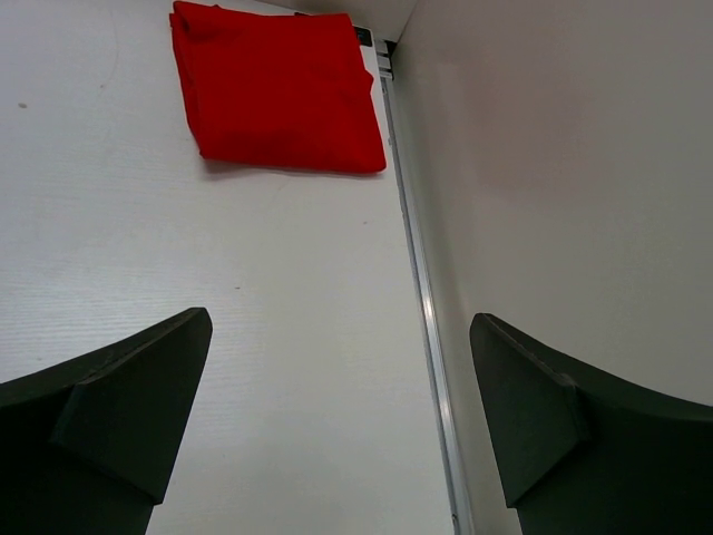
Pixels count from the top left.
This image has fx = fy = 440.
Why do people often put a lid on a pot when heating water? A lid keeps heat and steam in, so the water boils faster.
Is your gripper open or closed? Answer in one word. Open
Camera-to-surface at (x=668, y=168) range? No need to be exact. 292 mm
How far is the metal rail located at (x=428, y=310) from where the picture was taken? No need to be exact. 496 mm
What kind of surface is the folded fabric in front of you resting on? A flat white surface
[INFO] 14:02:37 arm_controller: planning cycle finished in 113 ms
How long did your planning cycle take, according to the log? 113 ms
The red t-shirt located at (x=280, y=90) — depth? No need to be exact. 481 mm
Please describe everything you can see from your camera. A folded piece of bright red fabric lies near the top of the view. A thin metal strip runs along the right side, next to a plain pale wall. Two dark gripper fingers reach in from the lower left and lower right.
